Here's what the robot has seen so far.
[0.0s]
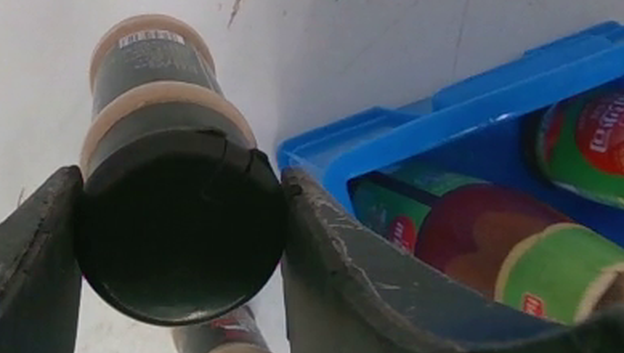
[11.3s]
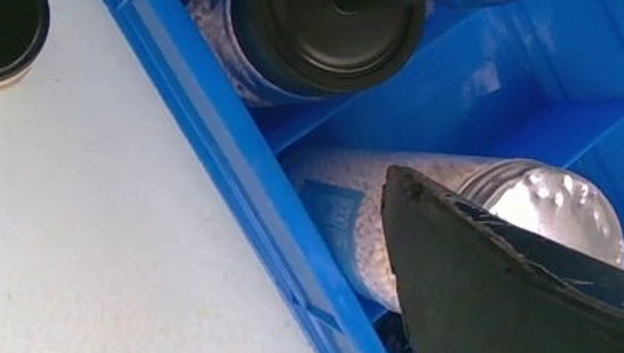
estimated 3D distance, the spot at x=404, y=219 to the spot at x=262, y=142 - 11.6 cm
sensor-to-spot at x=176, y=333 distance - 32.6 cm
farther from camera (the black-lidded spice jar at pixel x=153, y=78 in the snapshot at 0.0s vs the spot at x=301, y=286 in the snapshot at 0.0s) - the black-lidded spice jar at pixel x=153, y=78 in the snapshot at 0.0s
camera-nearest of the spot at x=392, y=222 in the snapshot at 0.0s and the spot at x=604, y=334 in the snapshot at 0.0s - the spot at x=604, y=334 in the snapshot at 0.0s
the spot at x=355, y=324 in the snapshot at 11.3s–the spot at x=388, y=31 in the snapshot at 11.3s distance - 10.9 cm
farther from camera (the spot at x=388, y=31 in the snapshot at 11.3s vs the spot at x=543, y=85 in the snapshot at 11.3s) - the spot at x=543, y=85 in the snapshot at 11.3s
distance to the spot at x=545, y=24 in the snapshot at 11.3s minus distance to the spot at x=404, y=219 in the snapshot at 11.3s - 22.8 cm
